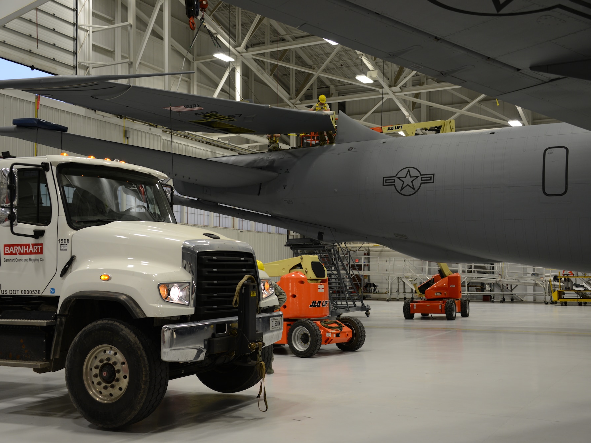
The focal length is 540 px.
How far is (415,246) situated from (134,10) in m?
18.6

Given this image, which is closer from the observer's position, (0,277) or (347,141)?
(0,277)

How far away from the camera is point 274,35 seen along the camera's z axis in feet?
103

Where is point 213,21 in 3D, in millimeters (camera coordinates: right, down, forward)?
(-4046, -9857, 26545)

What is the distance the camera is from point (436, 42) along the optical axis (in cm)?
375

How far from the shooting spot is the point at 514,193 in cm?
910

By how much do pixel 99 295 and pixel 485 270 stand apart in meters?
27.2

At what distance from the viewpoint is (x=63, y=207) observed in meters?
6.07

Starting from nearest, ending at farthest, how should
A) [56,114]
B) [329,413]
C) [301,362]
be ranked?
[329,413] → [301,362] → [56,114]

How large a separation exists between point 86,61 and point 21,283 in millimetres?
18812

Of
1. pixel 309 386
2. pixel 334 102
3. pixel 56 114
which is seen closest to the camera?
pixel 309 386

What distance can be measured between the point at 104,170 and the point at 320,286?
20.8ft

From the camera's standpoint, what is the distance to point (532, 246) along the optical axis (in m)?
9.17

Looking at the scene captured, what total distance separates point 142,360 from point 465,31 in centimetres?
410

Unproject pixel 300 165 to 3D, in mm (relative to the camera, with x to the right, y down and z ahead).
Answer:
(102, -1183, 11438)

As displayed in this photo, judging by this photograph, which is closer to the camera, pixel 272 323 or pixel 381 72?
pixel 272 323

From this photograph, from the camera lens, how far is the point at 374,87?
31129 mm

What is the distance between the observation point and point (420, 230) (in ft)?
33.7

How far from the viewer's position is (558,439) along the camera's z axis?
16.9ft

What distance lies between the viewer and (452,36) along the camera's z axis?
11.9 feet

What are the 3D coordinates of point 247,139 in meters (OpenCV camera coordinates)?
(-3.24, -5.56, 36.70)

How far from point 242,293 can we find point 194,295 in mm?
580

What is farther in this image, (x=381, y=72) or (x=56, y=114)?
(x=381, y=72)
